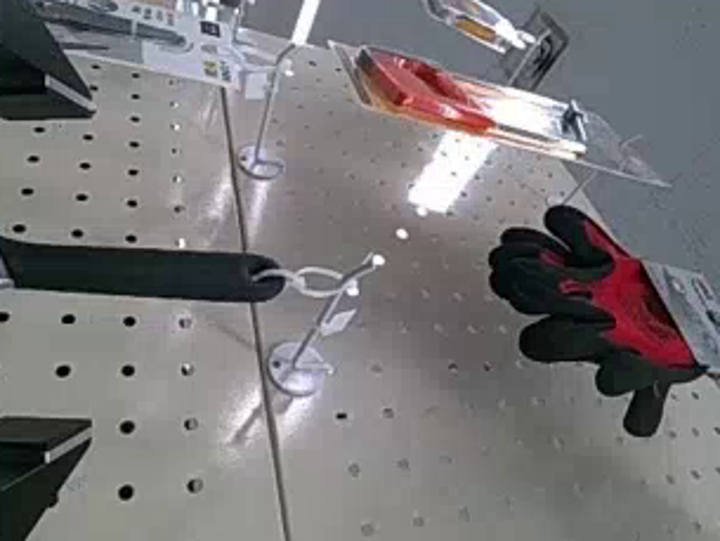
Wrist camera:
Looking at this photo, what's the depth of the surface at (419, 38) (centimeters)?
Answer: 237.7 cm
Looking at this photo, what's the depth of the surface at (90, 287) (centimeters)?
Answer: 17.1 cm
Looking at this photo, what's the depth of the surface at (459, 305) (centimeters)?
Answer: 38.0 cm
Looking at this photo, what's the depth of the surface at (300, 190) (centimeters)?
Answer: 38.8 cm
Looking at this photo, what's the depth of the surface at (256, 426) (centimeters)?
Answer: 25.5 cm
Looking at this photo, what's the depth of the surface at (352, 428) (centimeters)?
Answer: 27.8 cm
